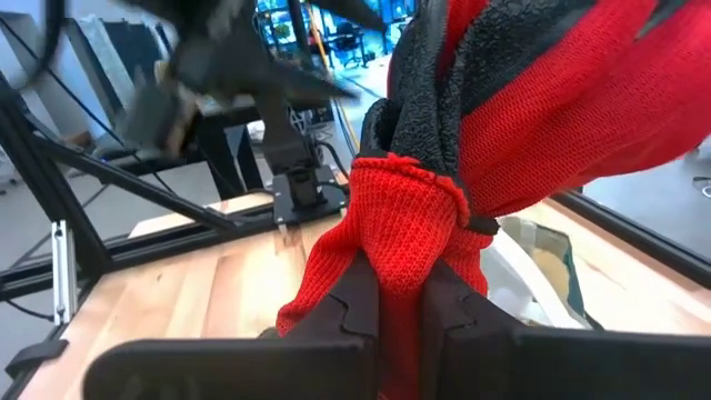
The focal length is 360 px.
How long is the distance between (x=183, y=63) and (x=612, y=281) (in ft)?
1.47

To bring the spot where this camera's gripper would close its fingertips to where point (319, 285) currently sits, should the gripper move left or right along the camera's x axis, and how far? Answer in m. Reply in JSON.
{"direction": "left", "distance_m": 0.020}

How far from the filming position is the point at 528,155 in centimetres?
9.8

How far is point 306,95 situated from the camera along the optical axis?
0.644 ft

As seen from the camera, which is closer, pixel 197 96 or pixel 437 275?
pixel 437 275

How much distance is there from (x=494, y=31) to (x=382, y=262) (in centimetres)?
6.2

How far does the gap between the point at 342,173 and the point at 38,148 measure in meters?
0.46

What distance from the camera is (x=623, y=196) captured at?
197.7cm

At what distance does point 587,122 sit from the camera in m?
0.09

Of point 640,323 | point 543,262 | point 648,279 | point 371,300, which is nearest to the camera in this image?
point 371,300

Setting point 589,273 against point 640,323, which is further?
point 589,273

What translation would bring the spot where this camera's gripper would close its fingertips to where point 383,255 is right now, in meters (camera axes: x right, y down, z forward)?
(-0.003, -0.005, -0.023)

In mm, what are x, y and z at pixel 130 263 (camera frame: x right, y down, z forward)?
(-366, 104, 588)

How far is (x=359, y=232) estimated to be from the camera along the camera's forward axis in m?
0.10

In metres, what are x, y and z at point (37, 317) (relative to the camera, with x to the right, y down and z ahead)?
(-0.451, 0.167, 0.509)

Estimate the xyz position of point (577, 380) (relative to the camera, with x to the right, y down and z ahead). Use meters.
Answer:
(0.023, 0.018, 0.036)

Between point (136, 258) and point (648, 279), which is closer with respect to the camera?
point (648, 279)

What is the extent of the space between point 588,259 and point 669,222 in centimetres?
178.3

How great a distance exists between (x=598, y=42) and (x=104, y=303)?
623 mm

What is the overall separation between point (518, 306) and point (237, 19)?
21.0cm

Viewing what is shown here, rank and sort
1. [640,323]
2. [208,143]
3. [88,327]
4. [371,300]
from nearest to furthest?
[371,300] → [640,323] → [88,327] → [208,143]

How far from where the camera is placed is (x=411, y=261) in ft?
0.27

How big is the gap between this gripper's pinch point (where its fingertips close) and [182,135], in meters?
0.13

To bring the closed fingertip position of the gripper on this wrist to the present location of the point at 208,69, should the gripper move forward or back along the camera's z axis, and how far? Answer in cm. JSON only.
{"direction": "forward", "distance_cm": 6.0}

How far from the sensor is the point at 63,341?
0.45 m

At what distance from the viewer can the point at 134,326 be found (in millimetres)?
456

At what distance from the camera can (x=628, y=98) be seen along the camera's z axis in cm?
9.1
